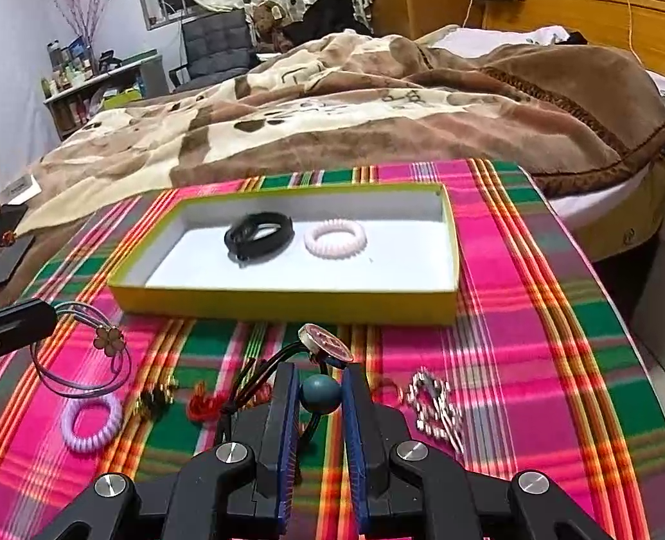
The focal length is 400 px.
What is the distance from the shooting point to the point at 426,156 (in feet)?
2.047

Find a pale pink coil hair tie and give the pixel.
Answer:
(336, 239)

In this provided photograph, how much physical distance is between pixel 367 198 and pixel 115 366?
0.270 m

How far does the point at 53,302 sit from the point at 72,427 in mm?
189

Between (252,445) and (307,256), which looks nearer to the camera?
(252,445)

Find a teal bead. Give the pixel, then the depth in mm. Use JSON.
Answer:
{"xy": [319, 395], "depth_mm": 117}

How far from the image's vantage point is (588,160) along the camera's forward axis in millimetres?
594

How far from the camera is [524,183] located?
1.337 feet

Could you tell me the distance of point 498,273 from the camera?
294mm

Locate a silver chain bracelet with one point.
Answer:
(432,404)

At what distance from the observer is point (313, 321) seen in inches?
10.94

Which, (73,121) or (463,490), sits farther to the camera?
(73,121)

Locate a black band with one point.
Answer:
(258,234)

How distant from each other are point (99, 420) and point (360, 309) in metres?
0.198

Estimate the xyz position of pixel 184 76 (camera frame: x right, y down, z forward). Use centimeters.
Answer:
(-97.2, -129.6, 227.1)

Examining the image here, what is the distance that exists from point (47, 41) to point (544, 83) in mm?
2880

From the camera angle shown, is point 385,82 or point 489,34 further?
point 489,34

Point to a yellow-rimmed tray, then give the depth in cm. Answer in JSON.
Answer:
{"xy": [281, 305], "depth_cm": 27.3}

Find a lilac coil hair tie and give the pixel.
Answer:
(91, 423)

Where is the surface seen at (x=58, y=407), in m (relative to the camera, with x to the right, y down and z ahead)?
(-0.209, 0.105, 0.237)

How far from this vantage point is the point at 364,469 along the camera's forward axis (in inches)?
2.87

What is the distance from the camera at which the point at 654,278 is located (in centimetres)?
68.8

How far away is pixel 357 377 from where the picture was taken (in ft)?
0.365
